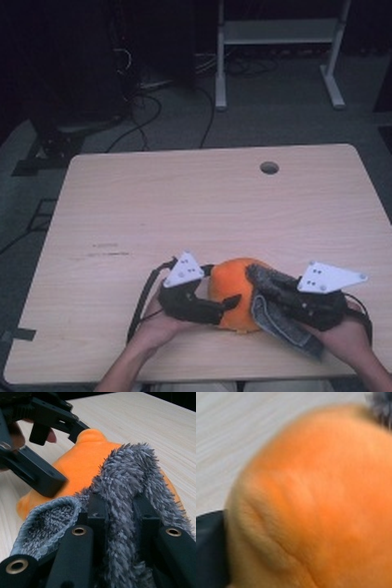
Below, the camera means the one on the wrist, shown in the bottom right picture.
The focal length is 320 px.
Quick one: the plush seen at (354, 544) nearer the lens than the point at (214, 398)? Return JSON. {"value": true}
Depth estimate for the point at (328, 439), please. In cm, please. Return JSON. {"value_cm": 8.9}
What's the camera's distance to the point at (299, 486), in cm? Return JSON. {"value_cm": 8.1}
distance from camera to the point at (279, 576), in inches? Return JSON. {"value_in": 3.1}
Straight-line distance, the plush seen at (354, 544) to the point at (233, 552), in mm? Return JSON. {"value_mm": 34}
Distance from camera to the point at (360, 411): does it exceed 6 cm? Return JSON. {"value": true}
